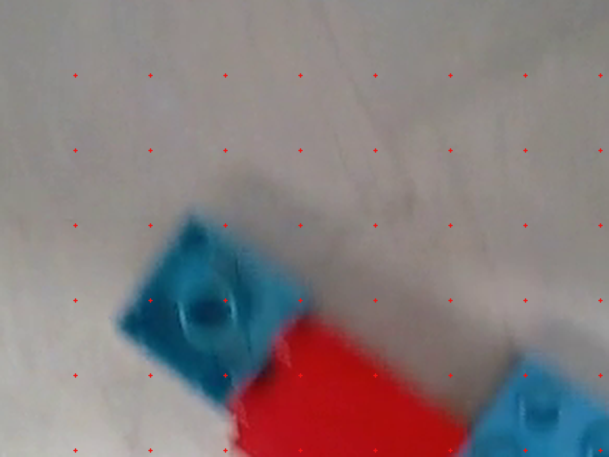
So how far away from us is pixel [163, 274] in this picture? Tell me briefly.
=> It's about 17.9 centimetres away.
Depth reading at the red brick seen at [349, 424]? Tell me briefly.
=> 16.2 centimetres or so.
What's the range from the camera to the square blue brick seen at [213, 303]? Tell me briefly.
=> I'd estimate 17.8 centimetres.
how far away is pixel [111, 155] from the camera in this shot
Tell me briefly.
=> That's 20.4 centimetres.
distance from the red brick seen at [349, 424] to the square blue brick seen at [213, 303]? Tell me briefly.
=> Roughly 4.0 centimetres in a straight line.
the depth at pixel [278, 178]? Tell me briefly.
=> Looks like 19.8 centimetres.
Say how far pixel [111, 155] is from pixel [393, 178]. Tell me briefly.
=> Roughly 6.9 centimetres in a straight line.
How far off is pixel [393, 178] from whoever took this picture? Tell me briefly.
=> Depth: 19.4 centimetres.
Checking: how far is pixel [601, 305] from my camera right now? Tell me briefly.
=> Looks like 18.6 centimetres.
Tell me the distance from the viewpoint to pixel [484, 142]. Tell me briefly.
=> I'd say 19.1 centimetres.
